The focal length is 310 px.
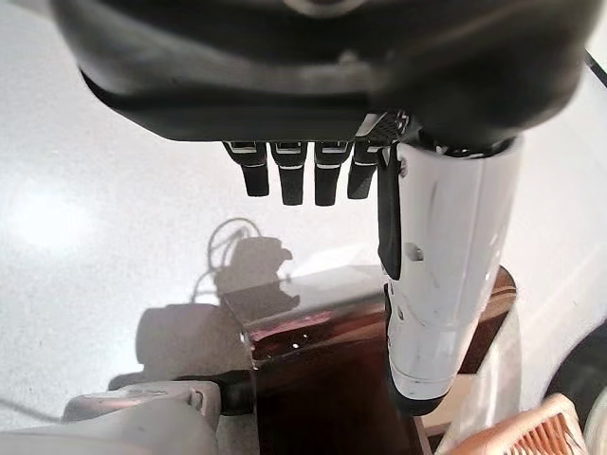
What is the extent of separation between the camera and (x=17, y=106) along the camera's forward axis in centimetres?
57.0

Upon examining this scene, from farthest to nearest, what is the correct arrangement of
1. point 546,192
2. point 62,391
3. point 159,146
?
1. point 546,192
2. point 159,146
3. point 62,391

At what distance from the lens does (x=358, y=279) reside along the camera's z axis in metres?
0.633

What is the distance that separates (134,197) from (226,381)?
365mm

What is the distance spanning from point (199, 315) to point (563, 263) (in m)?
0.924

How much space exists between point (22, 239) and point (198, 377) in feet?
1.206

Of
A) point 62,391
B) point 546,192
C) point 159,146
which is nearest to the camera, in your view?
point 62,391

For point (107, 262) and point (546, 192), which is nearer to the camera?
point (107, 262)

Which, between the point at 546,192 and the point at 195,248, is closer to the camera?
the point at 195,248

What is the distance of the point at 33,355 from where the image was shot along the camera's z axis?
0.458 metres

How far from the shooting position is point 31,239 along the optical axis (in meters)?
0.505

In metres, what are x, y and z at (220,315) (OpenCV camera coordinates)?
(-0.161, 0.162, 0.544)

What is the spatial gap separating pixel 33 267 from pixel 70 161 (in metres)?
0.197

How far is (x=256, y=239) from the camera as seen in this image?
0.606m

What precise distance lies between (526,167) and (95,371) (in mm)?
1138

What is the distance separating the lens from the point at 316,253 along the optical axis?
0.629 m

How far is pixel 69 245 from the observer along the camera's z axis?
20.35 inches

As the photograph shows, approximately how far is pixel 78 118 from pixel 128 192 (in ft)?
0.603

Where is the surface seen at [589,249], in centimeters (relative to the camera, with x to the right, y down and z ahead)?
(79.3, 7.4, 87.0)

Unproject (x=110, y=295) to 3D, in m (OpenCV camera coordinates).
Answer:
(-0.332, 0.119, 0.509)

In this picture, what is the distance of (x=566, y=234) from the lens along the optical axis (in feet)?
2.841

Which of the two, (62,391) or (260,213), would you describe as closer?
(62,391)

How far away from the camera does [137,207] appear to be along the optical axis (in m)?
0.565
